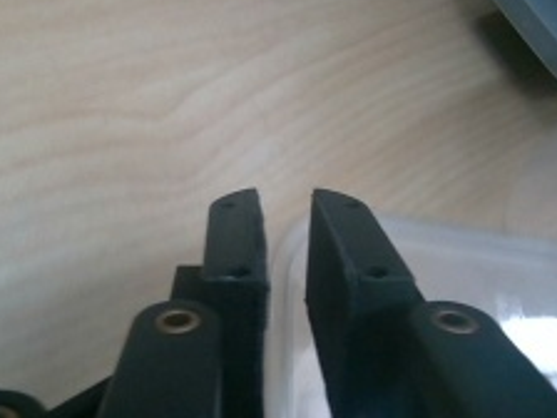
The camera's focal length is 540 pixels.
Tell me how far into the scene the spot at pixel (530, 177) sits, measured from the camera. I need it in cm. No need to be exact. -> 23cm
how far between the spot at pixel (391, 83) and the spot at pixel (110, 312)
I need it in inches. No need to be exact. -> 6in
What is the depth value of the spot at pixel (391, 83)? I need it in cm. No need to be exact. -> 23cm
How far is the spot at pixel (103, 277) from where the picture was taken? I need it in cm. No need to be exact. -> 16cm
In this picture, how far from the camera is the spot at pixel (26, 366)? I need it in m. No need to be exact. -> 0.14m
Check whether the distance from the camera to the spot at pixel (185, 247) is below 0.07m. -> no
